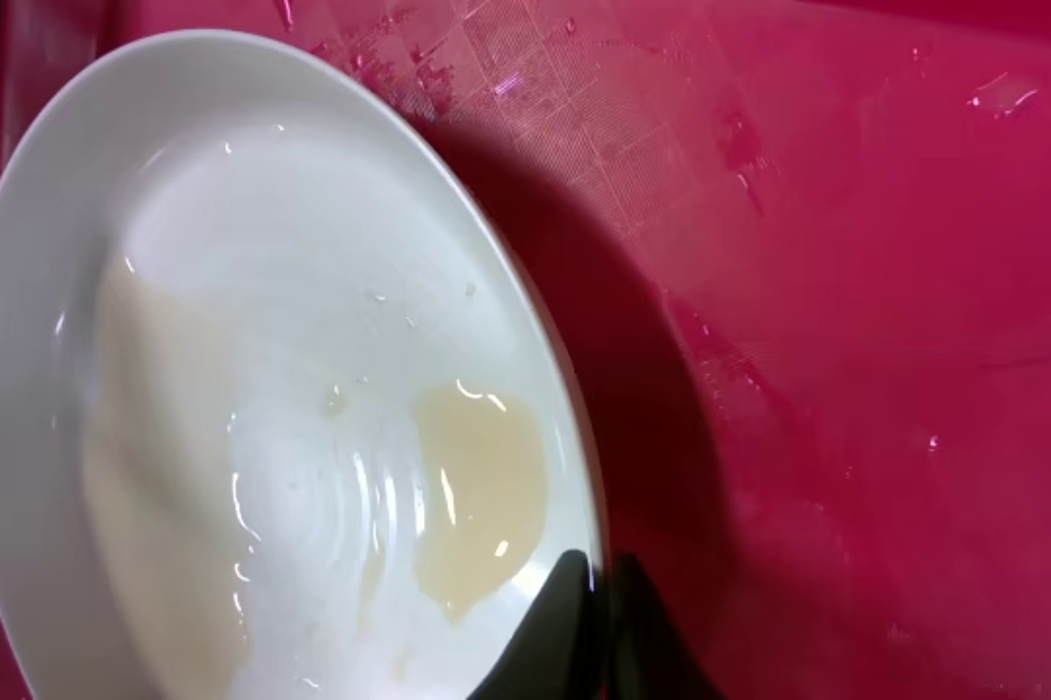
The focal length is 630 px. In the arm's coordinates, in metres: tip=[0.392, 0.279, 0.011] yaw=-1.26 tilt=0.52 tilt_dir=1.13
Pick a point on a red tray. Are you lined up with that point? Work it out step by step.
Red tray: pixel (919, 292)
Going straight down, the gripper lands at: (634, 541)
Error right in the image ~ 0.043 m
Error up in the image ~ 0.044 m
Image right, in the arm's axes = (cos(yaw), sin(yaw)) = (cos(-1.26), sin(-1.26)) = (0.306, -0.952)
Image up, in the arm's axes = (-sin(yaw), cos(yaw)) = (0.952, 0.306)
Move = error right * image right + error up * image up = 0.043 * (0.306, -0.952) + 0.044 * (0.952, 0.306) = (0.055, -0.027) m
Target = tip + move = (0.392, 0.279) + (0.055, -0.027) = (0.447, 0.252) m
Distance to move = sqrt(0.055**2 + (-0.027)**2) = 0.061 m
Lined up (within 0.02 m)? 0.061 >= 0.02, so no
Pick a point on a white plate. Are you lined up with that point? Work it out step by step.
White plate: pixel (275, 389)
Going straight down, the gripper lands at: (634, 541)
Error right in the image ~ -0.081 m
Error up in the image ~ 0.022 m
Image right, in the arm's axes = (cos(yaw), sin(yaw)) = (cos(-1.26), sin(-1.26)) = (0.306, -0.952)
Image up, in the arm's axes = (-sin(yaw), cos(yaw)) = (0.952, 0.306)
Move = error right * image right + error up * image up = -0.081 * (0.306, -0.952) + 0.022 * (0.952, 0.306) = (-0.004, 0.084) m
Target = tip + move = (0.392, 0.279) + (-0.004, 0.084) = (0.388, 0.363) m
Distance to move = sqrt((-0.004)**2 + 0.084**2) = 0.084 m
Lined up (within 0.02 m)? 0.084 >= 0.02, so no
